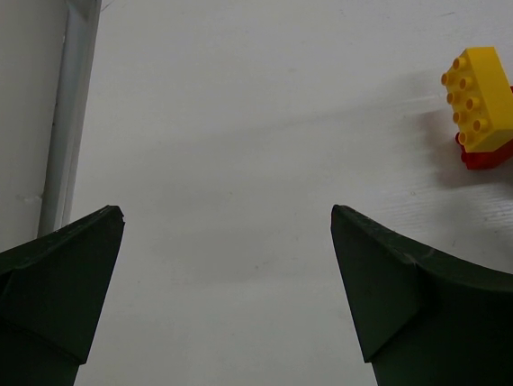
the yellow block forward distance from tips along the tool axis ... 8.0 centimetres
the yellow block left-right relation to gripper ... right
